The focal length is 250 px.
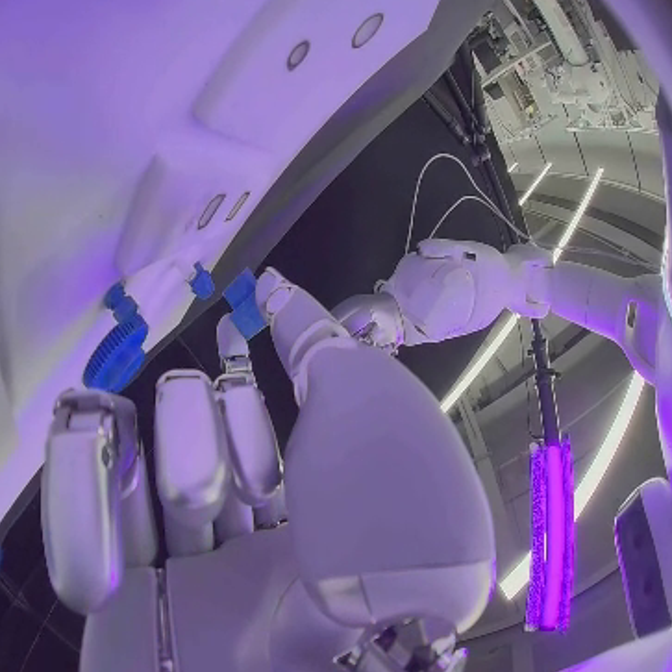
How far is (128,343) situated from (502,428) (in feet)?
10.892

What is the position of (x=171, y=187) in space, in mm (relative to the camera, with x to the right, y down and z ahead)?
(-67, -53, 86)

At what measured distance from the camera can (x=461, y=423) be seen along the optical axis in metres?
2.833

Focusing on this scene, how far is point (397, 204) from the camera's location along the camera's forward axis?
2.038ft

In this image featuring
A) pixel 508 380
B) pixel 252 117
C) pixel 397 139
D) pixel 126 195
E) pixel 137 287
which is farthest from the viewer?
pixel 508 380

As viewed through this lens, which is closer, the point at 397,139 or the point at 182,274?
the point at 182,274

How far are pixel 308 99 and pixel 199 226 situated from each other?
9.2 centimetres

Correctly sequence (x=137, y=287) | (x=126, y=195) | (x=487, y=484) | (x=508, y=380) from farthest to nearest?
(x=508, y=380), (x=487, y=484), (x=137, y=287), (x=126, y=195)

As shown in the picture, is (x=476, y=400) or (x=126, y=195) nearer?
(x=126, y=195)

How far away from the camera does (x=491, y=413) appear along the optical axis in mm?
2762

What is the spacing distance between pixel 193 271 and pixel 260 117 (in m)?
0.144

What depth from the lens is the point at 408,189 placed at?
1.999ft

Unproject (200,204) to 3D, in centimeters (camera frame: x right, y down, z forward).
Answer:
(-7.2, -6.1, 12.0)

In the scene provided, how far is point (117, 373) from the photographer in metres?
0.131

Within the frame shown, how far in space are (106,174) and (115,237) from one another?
33mm

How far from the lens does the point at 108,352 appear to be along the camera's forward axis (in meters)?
0.120

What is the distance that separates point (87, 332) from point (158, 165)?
8.9cm

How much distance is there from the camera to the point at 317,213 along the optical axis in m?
0.630

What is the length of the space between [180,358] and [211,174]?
81.8 cm

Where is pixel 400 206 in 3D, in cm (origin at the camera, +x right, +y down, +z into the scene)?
(17.2, -27.0, 62.2)

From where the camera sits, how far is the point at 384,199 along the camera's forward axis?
2.025 feet

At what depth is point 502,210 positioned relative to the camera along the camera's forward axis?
60.5 centimetres

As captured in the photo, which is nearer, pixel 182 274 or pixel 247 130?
pixel 247 130
